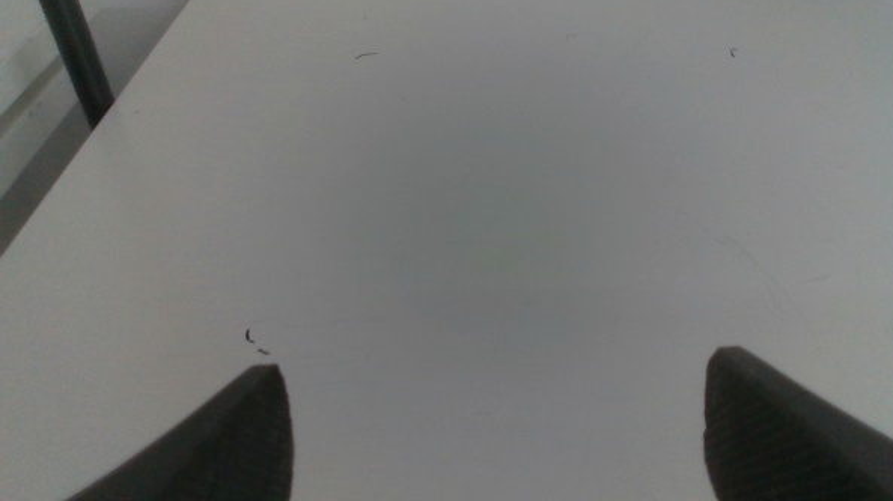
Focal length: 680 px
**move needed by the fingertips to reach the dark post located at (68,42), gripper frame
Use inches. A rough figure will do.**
Travel 9 inches left, 1 inch up and 12 inches forward.

